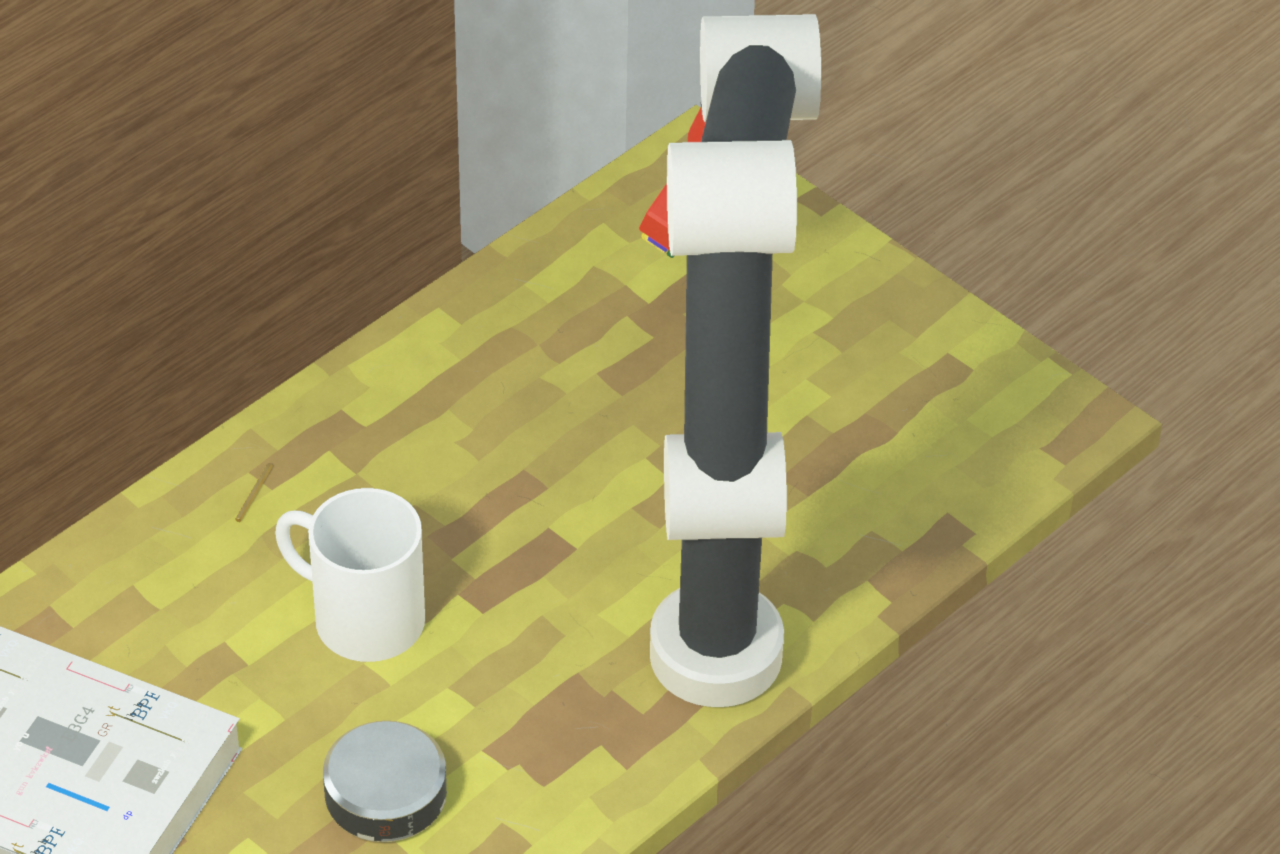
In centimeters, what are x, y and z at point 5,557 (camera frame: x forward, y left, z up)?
(321.0, 55.9, -11.5)

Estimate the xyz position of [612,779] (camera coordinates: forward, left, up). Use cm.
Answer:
(255.8, 1.9, -24.7)

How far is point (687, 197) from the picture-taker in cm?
232.5

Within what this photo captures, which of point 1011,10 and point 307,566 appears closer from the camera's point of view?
point 307,566

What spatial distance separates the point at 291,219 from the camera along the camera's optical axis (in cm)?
324.6

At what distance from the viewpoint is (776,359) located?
2.834 metres

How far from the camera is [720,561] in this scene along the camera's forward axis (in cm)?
251.0

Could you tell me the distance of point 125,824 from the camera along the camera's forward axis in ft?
8.144

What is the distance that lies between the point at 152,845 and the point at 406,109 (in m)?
0.999

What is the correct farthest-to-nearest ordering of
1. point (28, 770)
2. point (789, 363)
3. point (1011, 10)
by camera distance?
point (1011, 10)
point (789, 363)
point (28, 770)

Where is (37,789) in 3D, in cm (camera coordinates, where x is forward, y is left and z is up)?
(250.1, 41.3, -24.9)

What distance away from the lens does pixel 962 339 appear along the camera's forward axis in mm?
2852

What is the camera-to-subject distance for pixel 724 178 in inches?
91.66

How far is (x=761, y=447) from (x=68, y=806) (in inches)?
21.01

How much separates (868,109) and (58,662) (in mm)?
1865

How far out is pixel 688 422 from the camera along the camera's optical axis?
2.449 meters

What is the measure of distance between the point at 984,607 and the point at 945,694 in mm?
123

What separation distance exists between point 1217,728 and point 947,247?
71.3 cm

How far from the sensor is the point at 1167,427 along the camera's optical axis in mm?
3900

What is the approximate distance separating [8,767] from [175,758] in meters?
0.115

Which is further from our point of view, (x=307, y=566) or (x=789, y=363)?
(x=789, y=363)

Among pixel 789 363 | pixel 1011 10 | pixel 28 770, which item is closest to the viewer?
pixel 28 770
